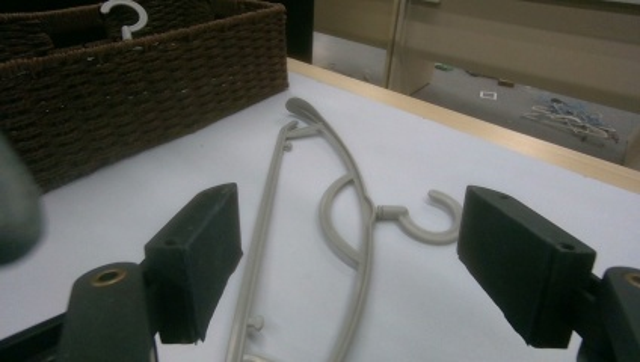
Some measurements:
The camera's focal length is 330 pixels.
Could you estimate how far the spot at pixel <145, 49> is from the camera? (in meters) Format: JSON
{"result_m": 0.343}
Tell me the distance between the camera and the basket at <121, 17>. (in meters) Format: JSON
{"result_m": 0.529}
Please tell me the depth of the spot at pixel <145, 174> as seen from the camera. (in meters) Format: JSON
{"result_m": 0.353}
